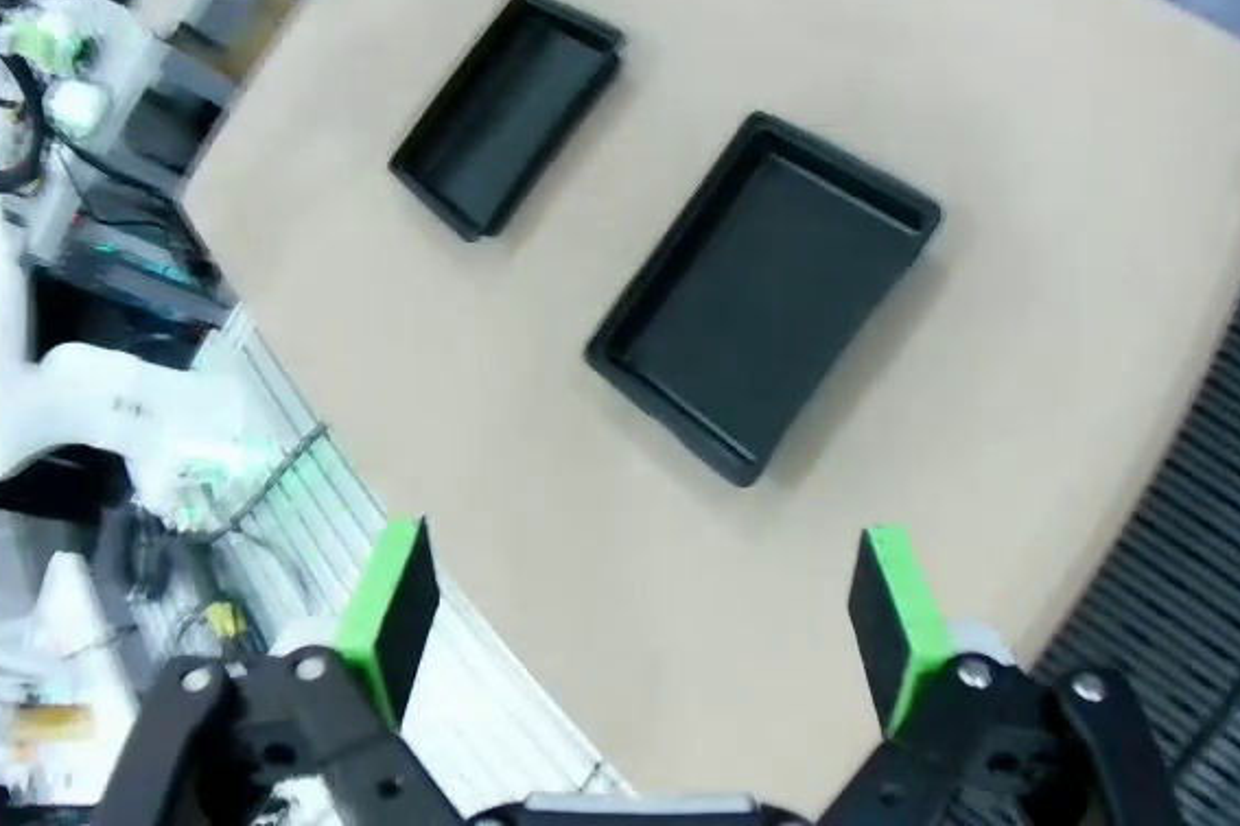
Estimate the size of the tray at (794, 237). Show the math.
True size ≈ 18.9 cm
Opposite edges: (663, 423), (852, 157)
Size in pixels = sqrt((852 - 663)^2 + (423 - 157)^2) = 326 px
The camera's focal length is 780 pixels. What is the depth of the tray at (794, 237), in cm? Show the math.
Depth = focal length * true size / size in pixels = 780 * 18.9 / 326 = 45.2 cm
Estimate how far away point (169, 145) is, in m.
2.128
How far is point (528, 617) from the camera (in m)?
0.479
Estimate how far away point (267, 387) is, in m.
0.858
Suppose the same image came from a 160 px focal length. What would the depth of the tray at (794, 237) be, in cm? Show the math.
Depth = focal length * true size / size in pixels = 160 * 18.9 / 326 = 9.3 cm
